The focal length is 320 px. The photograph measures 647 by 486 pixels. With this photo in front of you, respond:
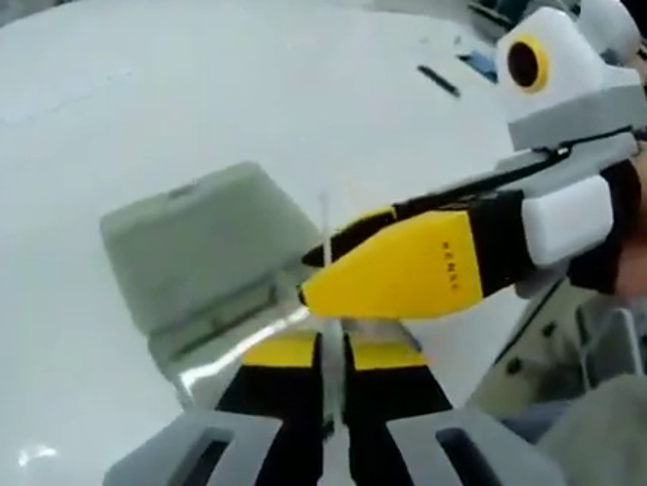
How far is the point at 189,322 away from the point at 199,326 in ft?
0.045

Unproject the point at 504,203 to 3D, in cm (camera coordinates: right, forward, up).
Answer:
(5.0, 7.9, 1.0)

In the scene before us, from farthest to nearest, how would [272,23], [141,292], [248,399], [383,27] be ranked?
[383,27]
[272,23]
[141,292]
[248,399]

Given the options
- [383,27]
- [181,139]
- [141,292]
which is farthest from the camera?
[383,27]

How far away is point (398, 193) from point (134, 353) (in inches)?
13.00

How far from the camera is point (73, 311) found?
0.207m

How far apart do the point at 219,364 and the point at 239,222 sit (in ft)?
0.418

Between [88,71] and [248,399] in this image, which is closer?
[248,399]

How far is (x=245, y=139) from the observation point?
0.366m

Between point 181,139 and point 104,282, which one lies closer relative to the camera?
point 104,282

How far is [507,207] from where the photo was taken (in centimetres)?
7.9

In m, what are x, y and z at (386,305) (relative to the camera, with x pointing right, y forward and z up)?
(0.017, 0.085, -0.017)

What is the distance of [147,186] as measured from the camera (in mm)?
294

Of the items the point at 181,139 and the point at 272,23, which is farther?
the point at 272,23

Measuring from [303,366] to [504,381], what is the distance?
140.0 cm

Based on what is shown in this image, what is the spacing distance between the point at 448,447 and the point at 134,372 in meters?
0.233

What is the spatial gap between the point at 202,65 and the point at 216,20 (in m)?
0.230

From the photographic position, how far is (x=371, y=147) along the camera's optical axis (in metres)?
0.418

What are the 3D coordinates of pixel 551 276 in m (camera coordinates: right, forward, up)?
(0.085, 0.098, -0.016)

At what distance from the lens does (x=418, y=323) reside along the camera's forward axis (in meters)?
0.294

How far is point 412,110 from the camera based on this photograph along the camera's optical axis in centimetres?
50.6

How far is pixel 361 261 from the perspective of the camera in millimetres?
86

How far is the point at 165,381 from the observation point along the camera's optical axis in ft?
0.685
